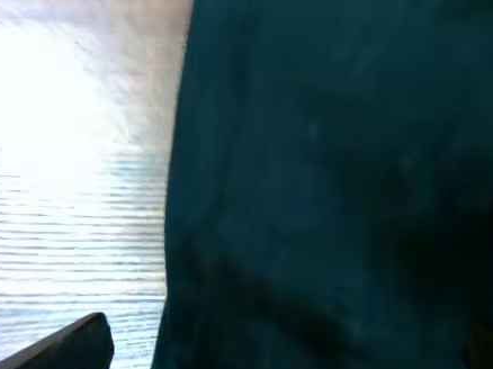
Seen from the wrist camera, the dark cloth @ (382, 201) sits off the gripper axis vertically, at six millimetres up.
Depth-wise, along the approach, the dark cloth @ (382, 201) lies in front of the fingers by sixty-four millimetres.
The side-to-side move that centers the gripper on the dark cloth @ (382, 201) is thirty-eight millimetres to the right.
